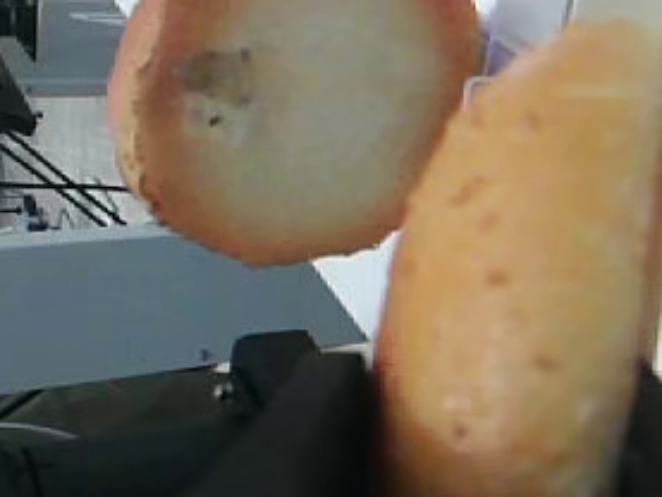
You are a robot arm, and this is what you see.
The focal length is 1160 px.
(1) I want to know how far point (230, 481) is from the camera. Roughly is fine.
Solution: 9 cm
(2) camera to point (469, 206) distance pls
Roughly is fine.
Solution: 11 cm
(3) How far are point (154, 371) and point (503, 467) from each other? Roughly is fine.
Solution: 97 cm
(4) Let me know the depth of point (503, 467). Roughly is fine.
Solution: 10 cm
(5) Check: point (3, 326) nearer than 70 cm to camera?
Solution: no
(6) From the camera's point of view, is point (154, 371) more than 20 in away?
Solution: yes
